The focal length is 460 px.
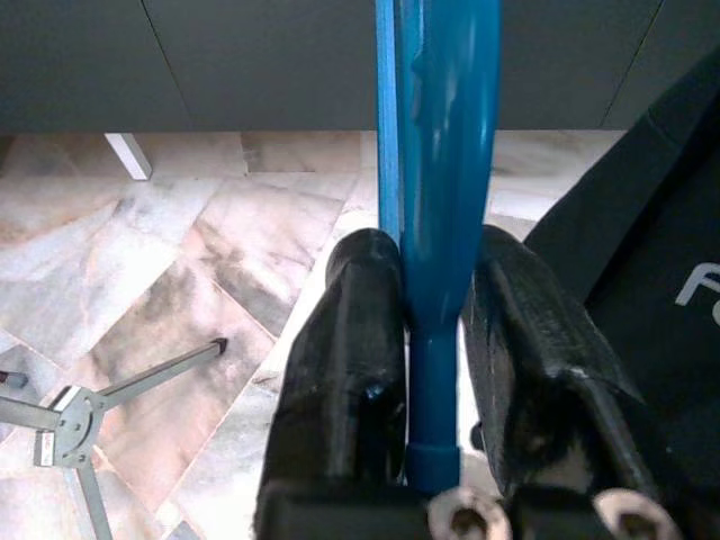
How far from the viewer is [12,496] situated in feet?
2.44

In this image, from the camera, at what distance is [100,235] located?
1053 mm

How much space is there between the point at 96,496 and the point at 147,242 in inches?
24.82

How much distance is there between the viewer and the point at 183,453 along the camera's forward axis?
771 millimetres

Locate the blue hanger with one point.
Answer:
[439,169]

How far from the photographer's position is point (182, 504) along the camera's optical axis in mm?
726

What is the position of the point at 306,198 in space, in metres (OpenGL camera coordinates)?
(-0.130, 0.158, -1.095)

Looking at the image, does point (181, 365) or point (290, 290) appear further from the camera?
point (290, 290)

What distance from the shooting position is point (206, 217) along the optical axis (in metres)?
1.08

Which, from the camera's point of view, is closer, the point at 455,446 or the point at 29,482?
the point at 455,446

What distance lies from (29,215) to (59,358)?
1.419 ft

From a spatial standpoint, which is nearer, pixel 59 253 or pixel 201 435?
pixel 201 435

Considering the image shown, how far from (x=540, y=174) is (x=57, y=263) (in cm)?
114.6

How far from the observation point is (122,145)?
1.05 metres

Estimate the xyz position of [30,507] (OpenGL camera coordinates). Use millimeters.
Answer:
(-539, -399, -735)

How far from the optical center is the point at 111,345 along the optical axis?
2.917 ft

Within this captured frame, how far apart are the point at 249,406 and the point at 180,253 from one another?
16.00 inches

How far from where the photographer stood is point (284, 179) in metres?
1.14
